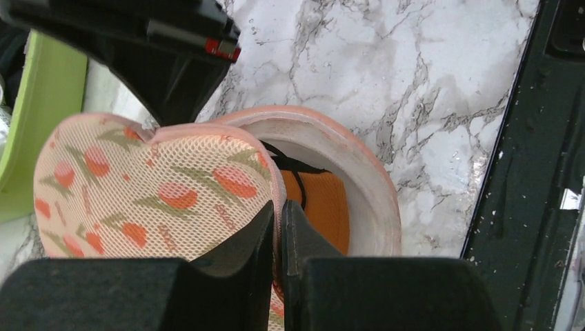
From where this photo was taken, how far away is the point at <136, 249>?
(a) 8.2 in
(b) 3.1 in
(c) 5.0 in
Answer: a
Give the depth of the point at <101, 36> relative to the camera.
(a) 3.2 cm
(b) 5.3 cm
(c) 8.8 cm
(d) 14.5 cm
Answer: d
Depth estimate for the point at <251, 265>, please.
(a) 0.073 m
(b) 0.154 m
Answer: a
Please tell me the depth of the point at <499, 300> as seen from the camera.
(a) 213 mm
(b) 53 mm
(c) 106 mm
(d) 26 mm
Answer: a
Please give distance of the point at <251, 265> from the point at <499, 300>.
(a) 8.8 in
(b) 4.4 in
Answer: a
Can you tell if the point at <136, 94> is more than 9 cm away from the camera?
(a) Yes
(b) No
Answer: a
